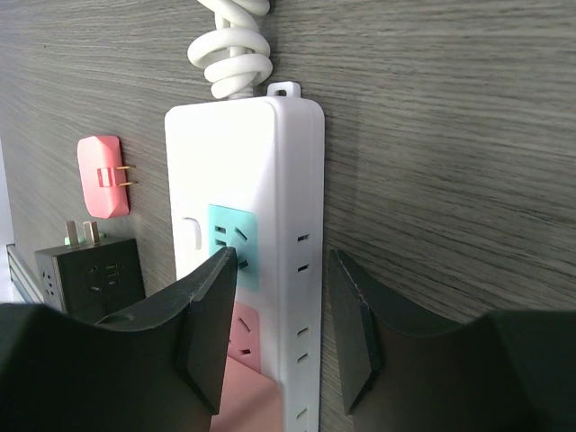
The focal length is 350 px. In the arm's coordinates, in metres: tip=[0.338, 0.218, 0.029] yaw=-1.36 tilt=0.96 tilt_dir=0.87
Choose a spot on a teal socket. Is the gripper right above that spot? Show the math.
Teal socket: pixel (232, 238)
Where the gripper would land: (282, 258)
Error right in the picture: about -0.018 m
Error up in the picture: about 0.008 m
Picture right, in the arm's axes = (cos(yaw), sin(yaw)) = (cos(-1.36), sin(-1.36)) = (0.209, -0.978)
Picture up, in the arm's axes = (-sin(yaw), cos(yaw)) = (0.978, 0.209)
Move = error right * picture right + error up * picture up = -0.018 * (0.209, -0.978) + 0.008 * (0.978, 0.209) = (0.004, 0.019) m
New position = tip + move = (0.338, 0.218) + (0.004, 0.019) = (0.342, 0.237) m
Length of the move = sqrt(0.004^2 + 0.019^2) = 0.019 m
Lined up (within 0.02 m)? 0.019 < 0.02, so yes
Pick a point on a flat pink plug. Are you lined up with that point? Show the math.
Flat pink plug: pixel (99, 175)
Where the gripper would land: (282, 258)
Error right in the picture: about -0.195 m
Error up in the picture: about 0.027 m
Picture right, in the arm's axes = (cos(yaw), sin(yaw)) = (cos(-1.36), sin(-1.36)) = (0.209, -0.978)
Picture up, in the arm's axes = (-sin(yaw), cos(yaw)) = (0.978, 0.209)
Move = error right * picture right + error up * picture up = -0.195 * (0.209, -0.978) + 0.027 * (0.978, 0.209) = (-0.014, 0.196) m
New position = tip + move = (0.338, 0.218) + (-0.014, 0.196) = (0.324, 0.414) m
Length of the move = sqrt((-0.014)^2 + 0.196^2) = 0.196 m
Lined up (within 0.02 m)? 0.196 >= 0.02, so no
